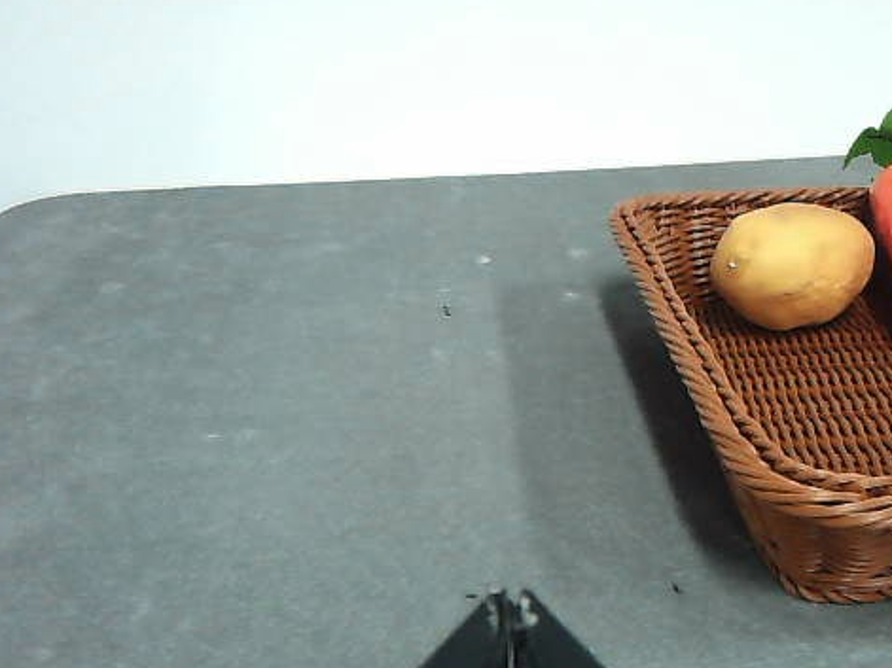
Q: width of the tan potato in millimetres? Don't use digits.
A: seventy-five millimetres
Q: Estimate the true distance between the wicker basket at pixel [881, 481] and the tan potato at pixel [792, 263]. Measure in millimetres. Don't use digits.
A: one hundred ninety-one millimetres
